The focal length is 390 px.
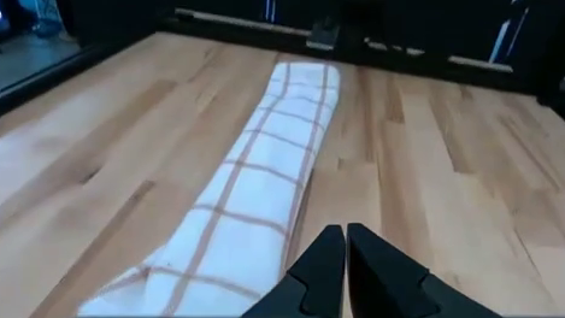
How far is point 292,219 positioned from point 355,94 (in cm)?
34.0

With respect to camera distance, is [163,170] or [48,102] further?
[48,102]

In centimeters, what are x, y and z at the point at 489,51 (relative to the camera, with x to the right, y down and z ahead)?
(47.7, -24.8, 87.0)

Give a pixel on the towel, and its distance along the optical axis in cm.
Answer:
[275,186], 33.2 cm

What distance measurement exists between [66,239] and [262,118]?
0.221m

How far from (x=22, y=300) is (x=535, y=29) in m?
0.885

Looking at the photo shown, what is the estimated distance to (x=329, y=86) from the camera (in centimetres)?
56.3

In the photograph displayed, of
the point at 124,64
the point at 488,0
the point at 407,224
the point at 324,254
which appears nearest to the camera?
the point at 324,254

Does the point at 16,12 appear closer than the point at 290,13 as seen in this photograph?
No

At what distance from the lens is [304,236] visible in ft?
1.062

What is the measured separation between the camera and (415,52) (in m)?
0.808

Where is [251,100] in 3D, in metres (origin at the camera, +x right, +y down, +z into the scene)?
(-0.041, -0.079, 0.544)

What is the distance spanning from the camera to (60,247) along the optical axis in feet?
0.965

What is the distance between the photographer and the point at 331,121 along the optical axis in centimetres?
51.3

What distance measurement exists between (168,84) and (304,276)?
20.82 inches

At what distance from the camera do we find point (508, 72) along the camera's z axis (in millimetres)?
743

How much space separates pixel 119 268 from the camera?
0.283 metres

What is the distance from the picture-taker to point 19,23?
3477 mm
